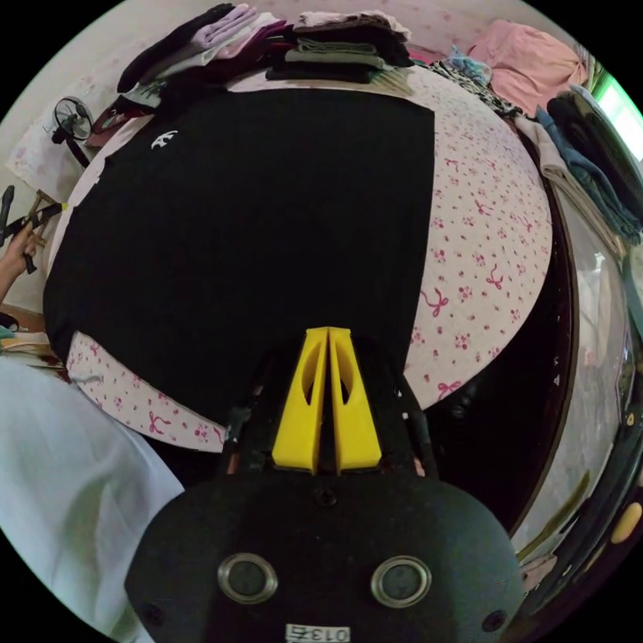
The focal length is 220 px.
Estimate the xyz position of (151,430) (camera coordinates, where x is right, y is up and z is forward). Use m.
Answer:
(-0.194, -0.121, 0.178)

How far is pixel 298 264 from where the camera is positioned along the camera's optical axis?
20.4 cm

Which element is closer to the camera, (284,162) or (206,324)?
(206,324)

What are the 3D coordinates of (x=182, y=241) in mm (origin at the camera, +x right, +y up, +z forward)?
(-165, 96, 216)

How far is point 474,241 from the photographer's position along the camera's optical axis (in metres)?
0.211

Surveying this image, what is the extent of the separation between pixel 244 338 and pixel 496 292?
0.912 feet

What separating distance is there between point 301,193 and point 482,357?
0.266 meters

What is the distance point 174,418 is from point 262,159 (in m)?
0.334

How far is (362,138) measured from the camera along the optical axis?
245 mm

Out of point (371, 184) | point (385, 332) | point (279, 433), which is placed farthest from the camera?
point (371, 184)

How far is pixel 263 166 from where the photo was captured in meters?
0.235

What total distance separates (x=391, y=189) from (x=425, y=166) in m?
0.084

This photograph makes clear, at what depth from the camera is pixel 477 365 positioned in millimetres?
182

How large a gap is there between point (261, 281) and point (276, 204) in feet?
0.311

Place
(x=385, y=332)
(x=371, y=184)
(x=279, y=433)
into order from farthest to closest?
(x=371, y=184), (x=385, y=332), (x=279, y=433)

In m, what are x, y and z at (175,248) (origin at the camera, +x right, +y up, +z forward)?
(-0.174, 0.090, 0.215)

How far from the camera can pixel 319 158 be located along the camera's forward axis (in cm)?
23.5

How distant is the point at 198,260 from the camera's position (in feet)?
0.689

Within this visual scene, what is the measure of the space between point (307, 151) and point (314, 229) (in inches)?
5.48

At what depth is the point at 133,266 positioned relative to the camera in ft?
0.710

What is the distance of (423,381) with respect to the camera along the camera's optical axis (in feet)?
0.595

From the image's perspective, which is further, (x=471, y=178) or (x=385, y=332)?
(x=471, y=178)
